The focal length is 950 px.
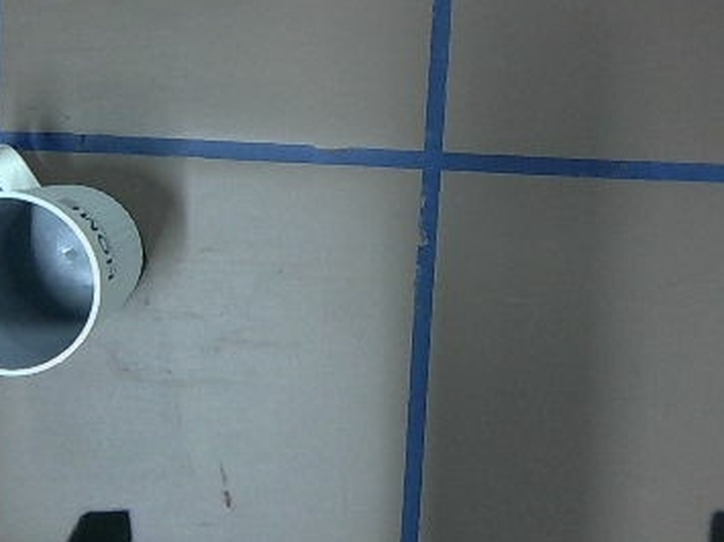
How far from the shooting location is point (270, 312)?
0.519m

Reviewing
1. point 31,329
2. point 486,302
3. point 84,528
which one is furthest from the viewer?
point 486,302

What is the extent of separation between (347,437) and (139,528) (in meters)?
0.128

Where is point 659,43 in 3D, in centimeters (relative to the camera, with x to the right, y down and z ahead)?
(15.7, -12.0, 49.6)

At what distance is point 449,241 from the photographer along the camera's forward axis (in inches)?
20.18

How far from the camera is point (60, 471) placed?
533 mm

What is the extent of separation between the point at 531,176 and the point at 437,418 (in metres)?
0.142

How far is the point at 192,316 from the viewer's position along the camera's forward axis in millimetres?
519

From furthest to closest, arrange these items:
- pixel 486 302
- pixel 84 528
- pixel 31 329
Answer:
1. pixel 486 302
2. pixel 31 329
3. pixel 84 528

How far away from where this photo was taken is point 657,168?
0.507 meters

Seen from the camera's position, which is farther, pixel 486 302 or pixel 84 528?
pixel 486 302

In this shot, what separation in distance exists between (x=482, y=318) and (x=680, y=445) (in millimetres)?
130

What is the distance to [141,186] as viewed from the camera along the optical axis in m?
0.507

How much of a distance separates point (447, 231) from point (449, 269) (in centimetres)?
2.1

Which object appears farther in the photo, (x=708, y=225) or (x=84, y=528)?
(x=708, y=225)

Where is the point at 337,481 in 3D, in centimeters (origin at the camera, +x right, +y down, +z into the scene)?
(-1.4, 11.6, 53.4)

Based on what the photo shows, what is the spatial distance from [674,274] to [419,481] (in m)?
0.180

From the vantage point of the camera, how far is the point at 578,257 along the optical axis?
1.688 ft

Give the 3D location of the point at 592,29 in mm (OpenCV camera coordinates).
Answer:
(122, -128, 494)

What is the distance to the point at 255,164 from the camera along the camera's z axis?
0.505 meters

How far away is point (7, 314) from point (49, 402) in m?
0.068

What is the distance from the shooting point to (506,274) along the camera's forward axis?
0.516 m
